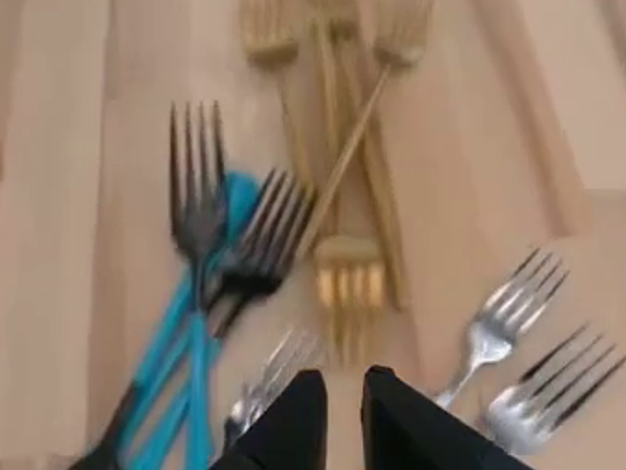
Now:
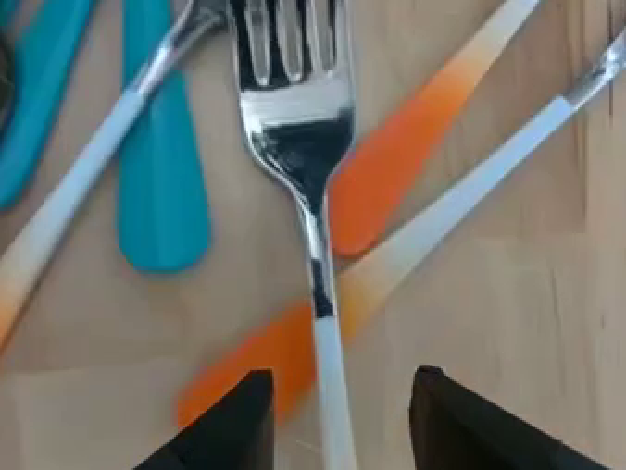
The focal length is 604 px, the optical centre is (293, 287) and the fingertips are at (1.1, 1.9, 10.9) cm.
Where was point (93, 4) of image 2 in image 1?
[171, 441]
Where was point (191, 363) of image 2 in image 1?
out of view
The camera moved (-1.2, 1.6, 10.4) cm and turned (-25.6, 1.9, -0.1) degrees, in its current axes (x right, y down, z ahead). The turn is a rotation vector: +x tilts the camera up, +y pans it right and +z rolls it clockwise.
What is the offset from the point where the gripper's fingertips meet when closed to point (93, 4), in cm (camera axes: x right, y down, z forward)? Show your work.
Match in image 1: (171, 441)
Lens distortion: small
Corrected for the turn = (171, 441) rotated by (25.6, -1.9, 0.1) degrees = (151, 166)
Disparity in y = 166 - 4 = 162 px
Pixels from centre = 166 - 287 = -121 px
Depth = (focal length * move down - pixels from centre * move ahead) / disparity = (604 * 1.6 - (-121) * 10.4) / 162 = (966.4 - (-1258.4)) / 162 = 2224.8 / 162 = 13.7 cm
Right of the camera = (x - centre x) * depth / focal length = (93 - 293) * 13.7 / 604 = -4.5 cm
Down from the camera = (y - centre y) * depth / focal length = (4 - 287) * 13.7 / 604 = -6.4 cm
From the fingertips = (right, down, depth) - fingertips = (-4.5, -6.4, 13.7) - (1.1, 1.9, 10.9) = (-5.6, -8.3, 2.8) cm
Between the fingers? no
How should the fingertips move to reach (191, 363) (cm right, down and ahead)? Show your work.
Match in image 1: out of view, so can't triangulate
Depth ≈ 13.2 cm
Right of the camera = (x - centre x) * depth / focal length = (191 - 293) * 13.2 / 604 = -2.2 cm
Down from the camera = (y - centre y) * depth / focal length = (363 - 287) * 13.2 / 604 = 1.7 cm
From the fingertips = (right, down, depth) - fingertips = (-2.2, 1.7, 13.2) - (1.1, 1.9, 10.9) = (-3.3, -0.2, 2.3) cm
Between the fingers? no
